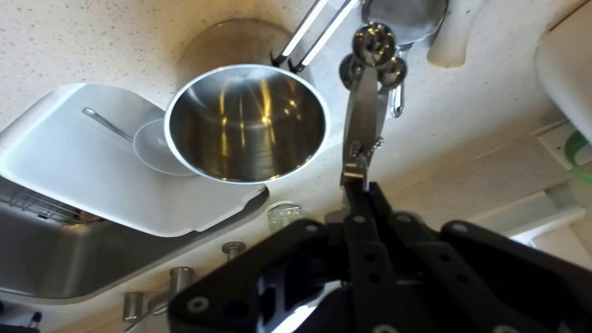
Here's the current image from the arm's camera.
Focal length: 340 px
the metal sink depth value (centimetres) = 88.0
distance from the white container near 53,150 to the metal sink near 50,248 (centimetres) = 42.6
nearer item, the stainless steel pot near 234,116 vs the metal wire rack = stainless steel pot
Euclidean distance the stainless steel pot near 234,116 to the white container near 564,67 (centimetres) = 41.9
